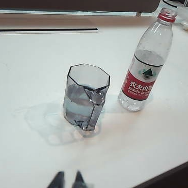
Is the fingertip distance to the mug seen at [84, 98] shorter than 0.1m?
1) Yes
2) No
2) No
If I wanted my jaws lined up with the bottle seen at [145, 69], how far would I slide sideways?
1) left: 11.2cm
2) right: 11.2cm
2) right: 11.2cm
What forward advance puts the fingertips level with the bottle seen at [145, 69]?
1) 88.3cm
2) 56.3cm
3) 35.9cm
3) 35.9cm
